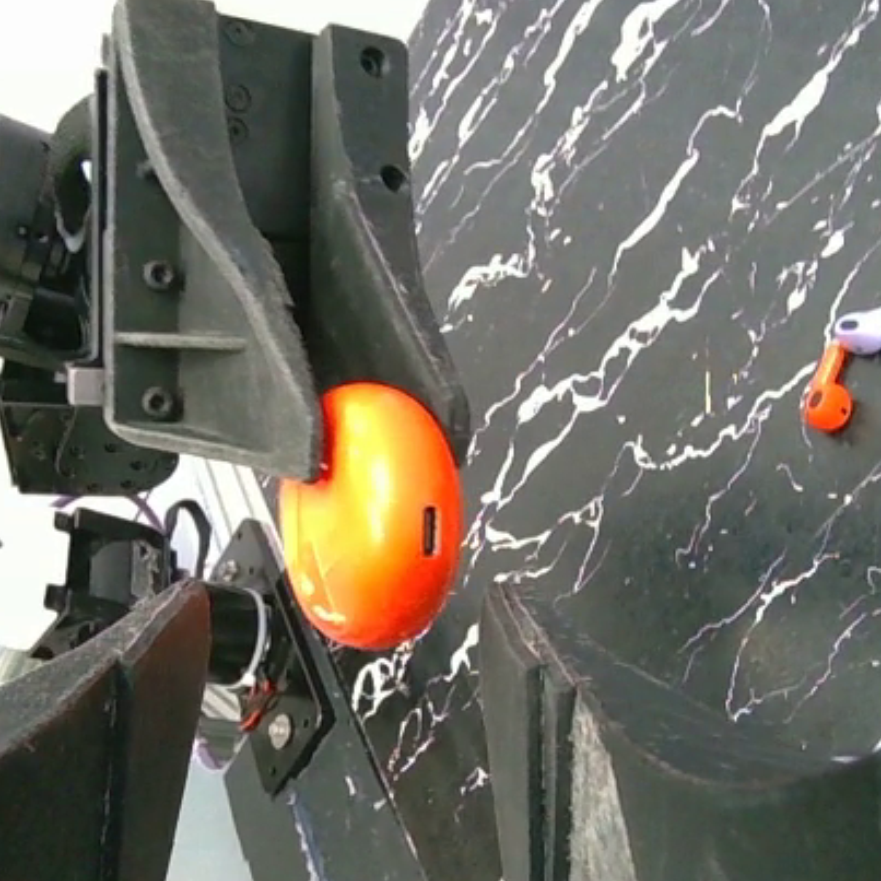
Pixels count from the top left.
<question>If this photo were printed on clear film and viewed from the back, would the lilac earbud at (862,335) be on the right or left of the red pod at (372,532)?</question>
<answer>left</answer>
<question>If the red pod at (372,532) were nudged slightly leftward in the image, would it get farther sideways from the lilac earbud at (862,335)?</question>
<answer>yes</answer>
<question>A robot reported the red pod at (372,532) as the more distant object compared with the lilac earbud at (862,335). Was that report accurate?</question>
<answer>no</answer>
